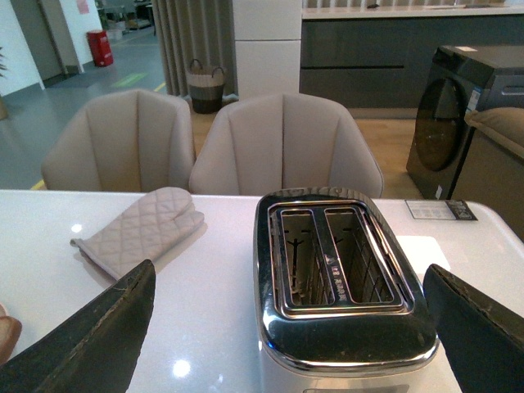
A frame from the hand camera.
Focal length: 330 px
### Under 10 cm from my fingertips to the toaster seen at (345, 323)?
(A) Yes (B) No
(B) No

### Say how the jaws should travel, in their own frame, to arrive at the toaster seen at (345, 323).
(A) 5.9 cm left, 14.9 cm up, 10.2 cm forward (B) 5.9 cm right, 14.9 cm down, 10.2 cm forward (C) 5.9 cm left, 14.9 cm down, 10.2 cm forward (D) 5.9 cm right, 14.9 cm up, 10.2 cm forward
(B) 5.9 cm right, 14.9 cm down, 10.2 cm forward

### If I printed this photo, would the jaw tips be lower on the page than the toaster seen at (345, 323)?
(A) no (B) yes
(A) no

